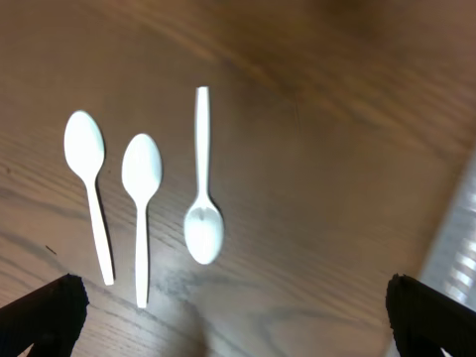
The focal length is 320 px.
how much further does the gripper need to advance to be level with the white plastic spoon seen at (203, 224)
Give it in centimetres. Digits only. 18.9
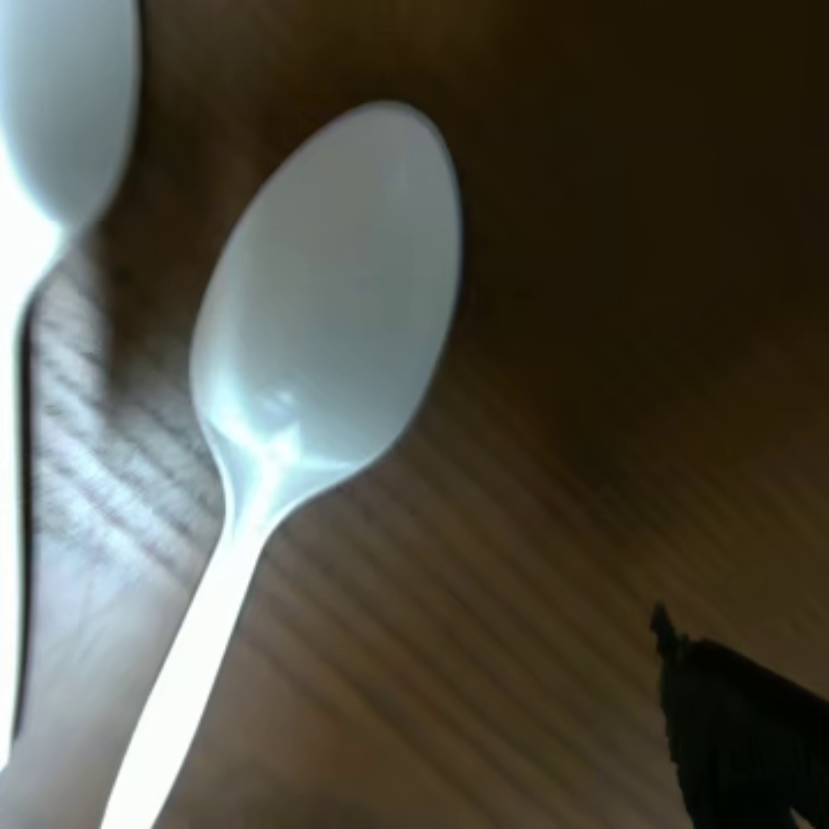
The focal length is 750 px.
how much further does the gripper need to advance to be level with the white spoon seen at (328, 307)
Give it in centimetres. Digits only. 4.1
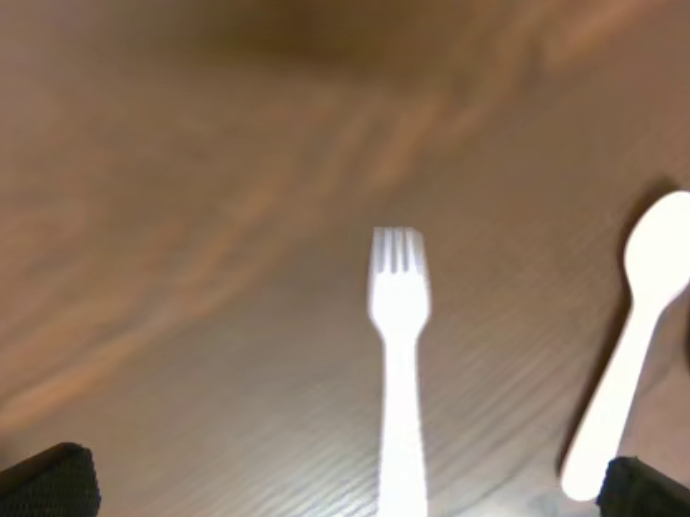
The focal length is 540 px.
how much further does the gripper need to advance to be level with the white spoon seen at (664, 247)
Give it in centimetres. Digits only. 17.6
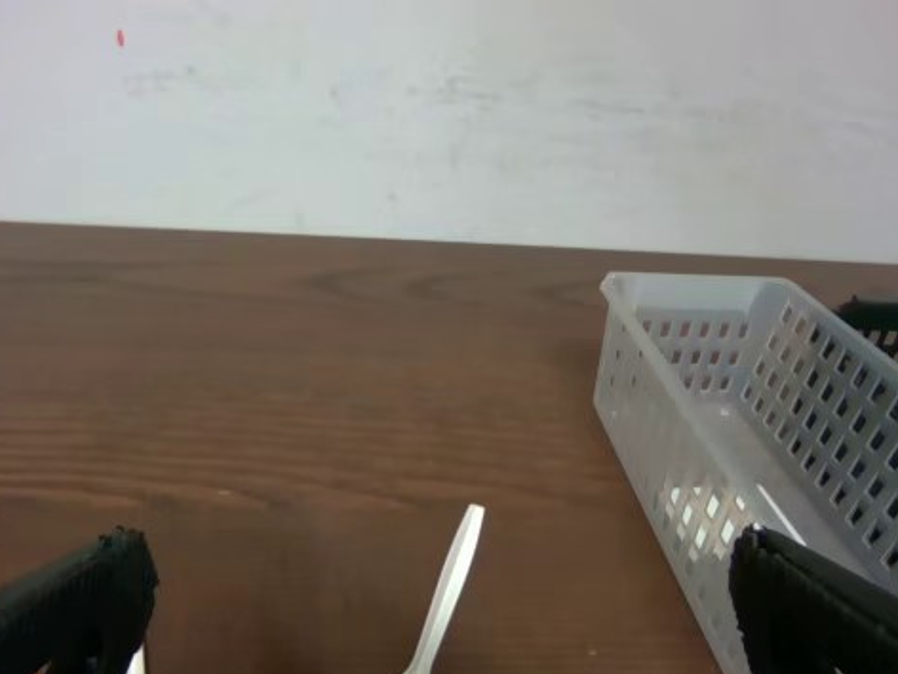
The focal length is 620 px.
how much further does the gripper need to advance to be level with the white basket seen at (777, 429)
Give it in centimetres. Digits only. 25.1
